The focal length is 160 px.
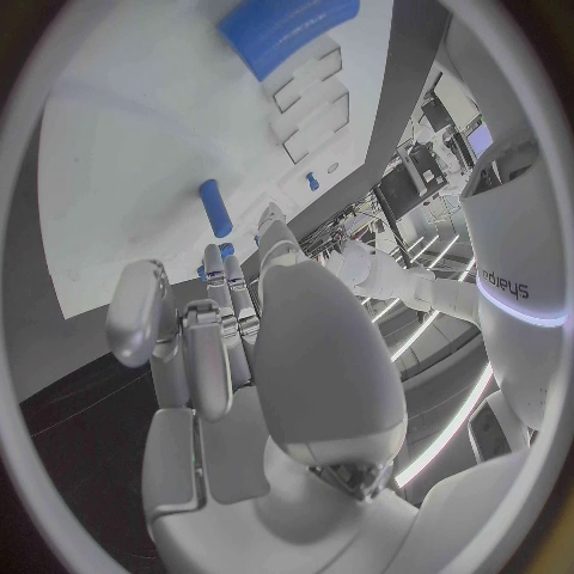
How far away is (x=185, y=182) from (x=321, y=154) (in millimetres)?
163

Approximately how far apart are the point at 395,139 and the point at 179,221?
1.385ft

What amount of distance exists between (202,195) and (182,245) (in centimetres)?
9.5

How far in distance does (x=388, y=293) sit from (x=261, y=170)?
41.7cm

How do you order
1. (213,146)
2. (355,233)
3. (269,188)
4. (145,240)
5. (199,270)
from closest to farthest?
(213,146) < (145,240) < (269,188) < (199,270) < (355,233)

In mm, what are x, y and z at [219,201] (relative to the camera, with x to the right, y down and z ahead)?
(-49, -54, 116)

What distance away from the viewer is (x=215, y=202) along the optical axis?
114 mm

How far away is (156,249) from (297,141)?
0.170 metres

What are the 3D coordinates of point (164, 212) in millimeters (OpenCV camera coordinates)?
(-103, -52, 114)

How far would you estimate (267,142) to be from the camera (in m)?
0.126

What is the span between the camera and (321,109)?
9.9 centimetres

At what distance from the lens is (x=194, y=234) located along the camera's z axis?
183 millimetres

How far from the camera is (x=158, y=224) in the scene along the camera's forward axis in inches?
4.70

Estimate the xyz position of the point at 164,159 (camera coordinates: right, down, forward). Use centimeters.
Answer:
(-7.7, -6.7, 7.7)

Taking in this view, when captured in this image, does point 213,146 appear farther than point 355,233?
No

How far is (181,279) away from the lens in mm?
268

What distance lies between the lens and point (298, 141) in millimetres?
118

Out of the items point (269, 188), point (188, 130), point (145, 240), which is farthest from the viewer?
point (269, 188)

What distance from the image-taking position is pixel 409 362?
2453mm

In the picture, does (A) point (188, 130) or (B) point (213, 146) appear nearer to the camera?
(A) point (188, 130)

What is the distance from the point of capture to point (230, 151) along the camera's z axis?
0.111 metres
